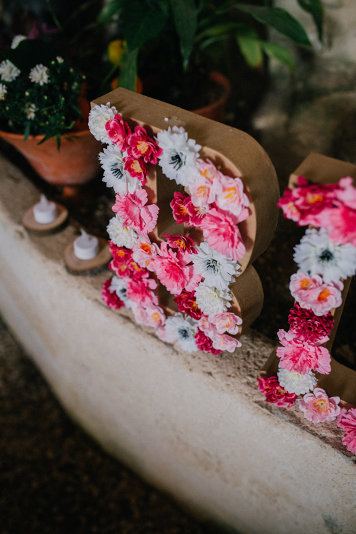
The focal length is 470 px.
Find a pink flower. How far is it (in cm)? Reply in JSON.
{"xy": [302, 355], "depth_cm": 47.1}
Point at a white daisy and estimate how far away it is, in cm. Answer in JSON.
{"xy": [178, 155], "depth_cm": 40.7}
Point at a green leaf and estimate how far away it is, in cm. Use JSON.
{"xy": [277, 21], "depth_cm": 70.5}
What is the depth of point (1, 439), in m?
0.981
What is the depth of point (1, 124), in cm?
70.7
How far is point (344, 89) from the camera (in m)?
0.917
